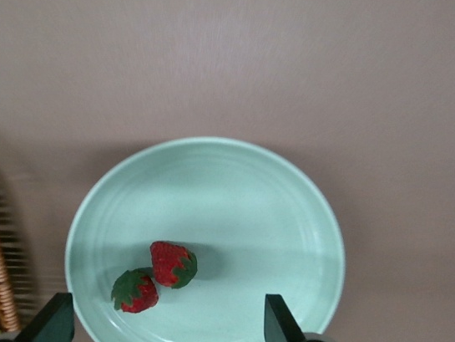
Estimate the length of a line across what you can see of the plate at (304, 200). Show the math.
Actual size: about 19.5 cm
Opposite edges: (65, 256), (344, 256)
Size in the image = 344 - 65 = 279 px
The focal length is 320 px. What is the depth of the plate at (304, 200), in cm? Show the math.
Distance = focal length * actual size / size in the image = 320 * 19.5 / 279 = 22.4 cm
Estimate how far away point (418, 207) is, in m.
0.241
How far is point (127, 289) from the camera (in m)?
0.231
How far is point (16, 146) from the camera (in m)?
0.238
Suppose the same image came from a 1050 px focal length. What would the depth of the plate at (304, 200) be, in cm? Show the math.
Distance = focal length * actual size / size in the image = 1050 * 19.5 / 279 = 73.4 cm
